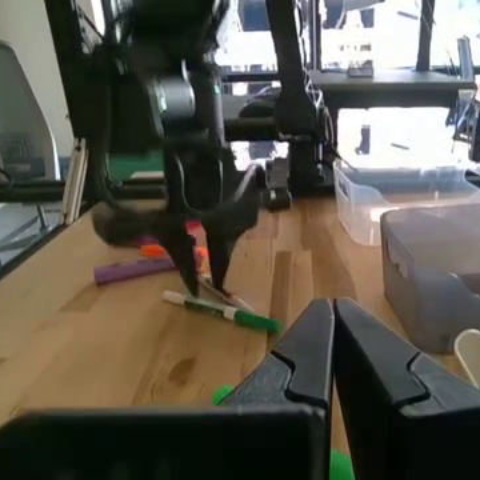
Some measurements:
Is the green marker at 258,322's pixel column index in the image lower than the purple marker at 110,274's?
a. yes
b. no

b.

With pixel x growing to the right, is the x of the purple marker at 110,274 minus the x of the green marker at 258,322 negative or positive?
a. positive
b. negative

b.

